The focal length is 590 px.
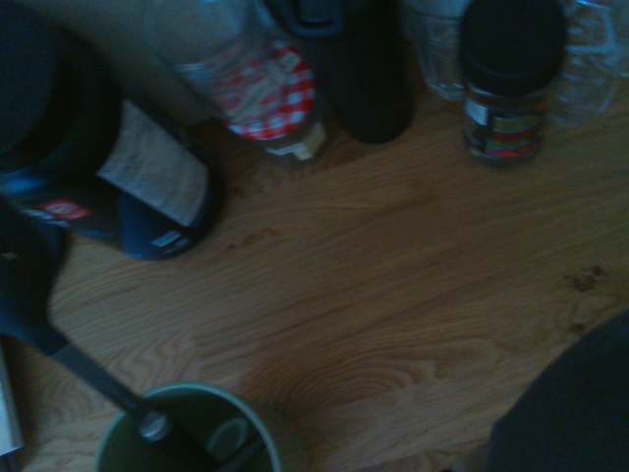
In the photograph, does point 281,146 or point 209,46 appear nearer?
point 209,46

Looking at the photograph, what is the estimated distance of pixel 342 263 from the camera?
506 mm

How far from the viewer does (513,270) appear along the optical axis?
472 millimetres

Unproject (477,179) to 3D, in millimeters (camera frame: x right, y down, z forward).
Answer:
(134, -42, 495)

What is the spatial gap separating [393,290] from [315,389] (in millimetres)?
103

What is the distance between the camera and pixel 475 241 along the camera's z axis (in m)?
0.484

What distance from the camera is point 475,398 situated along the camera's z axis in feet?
1.502

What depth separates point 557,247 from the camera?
0.468 meters

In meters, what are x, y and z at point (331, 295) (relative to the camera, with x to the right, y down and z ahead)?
(0.013, 0.055, 0.502)

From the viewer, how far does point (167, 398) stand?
1.321 feet

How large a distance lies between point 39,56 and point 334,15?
0.173 meters

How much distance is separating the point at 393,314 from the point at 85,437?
29.5 cm

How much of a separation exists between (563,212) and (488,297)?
0.089 metres

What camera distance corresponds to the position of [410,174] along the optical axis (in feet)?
1.673

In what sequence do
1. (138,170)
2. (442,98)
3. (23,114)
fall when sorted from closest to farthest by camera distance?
(23,114) → (138,170) → (442,98)

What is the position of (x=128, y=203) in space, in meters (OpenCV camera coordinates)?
(-0.138, -0.020, 0.441)

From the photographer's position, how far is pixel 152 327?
1.756ft

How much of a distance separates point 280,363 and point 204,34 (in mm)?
265

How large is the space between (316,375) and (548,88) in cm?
27.7

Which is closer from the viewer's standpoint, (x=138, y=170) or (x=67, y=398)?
(x=138, y=170)

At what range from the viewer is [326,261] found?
0.510 metres

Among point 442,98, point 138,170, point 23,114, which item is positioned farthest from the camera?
point 442,98
